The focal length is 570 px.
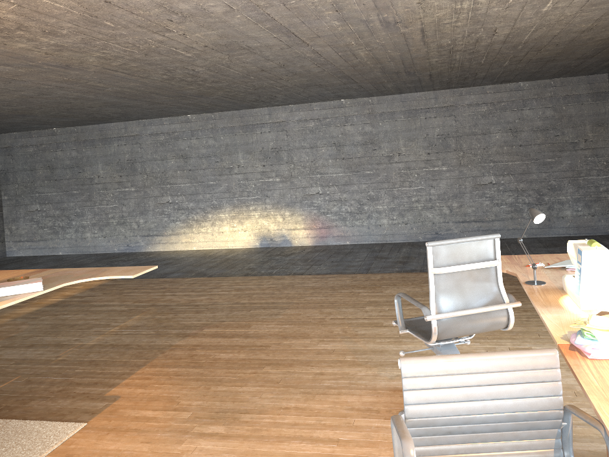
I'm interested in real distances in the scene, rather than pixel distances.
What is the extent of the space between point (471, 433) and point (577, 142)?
864cm

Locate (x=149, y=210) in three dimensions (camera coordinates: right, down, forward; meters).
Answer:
(-3.05, -0.37, 11.24)

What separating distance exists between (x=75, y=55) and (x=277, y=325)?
2958mm

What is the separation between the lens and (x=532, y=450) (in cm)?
186

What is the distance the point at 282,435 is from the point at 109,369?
1.86 m

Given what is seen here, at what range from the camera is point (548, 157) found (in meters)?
9.40

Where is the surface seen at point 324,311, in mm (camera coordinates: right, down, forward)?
(195, 804, 5702)

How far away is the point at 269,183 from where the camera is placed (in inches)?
417

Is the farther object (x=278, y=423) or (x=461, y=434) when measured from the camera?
(x=278, y=423)

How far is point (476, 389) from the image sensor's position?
5.91 ft

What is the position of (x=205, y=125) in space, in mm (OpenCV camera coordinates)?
(-1891, -1952, 10739)

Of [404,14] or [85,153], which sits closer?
[404,14]

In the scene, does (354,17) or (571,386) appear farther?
(354,17)

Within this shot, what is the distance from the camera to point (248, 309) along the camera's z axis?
602cm

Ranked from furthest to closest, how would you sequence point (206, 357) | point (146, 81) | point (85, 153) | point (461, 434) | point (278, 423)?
point (85, 153) > point (146, 81) > point (206, 357) > point (278, 423) > point (461, 434)

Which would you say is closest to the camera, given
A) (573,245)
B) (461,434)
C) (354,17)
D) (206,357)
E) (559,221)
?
(461,434)

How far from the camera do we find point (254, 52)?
510 centimetres

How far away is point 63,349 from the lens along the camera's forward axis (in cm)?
510

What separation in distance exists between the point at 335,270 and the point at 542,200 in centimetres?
392

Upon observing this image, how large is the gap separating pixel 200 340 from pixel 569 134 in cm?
716

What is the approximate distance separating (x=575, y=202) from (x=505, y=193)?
1.09 meters

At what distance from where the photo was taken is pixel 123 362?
4.66 m

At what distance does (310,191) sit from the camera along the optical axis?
10.4 meters
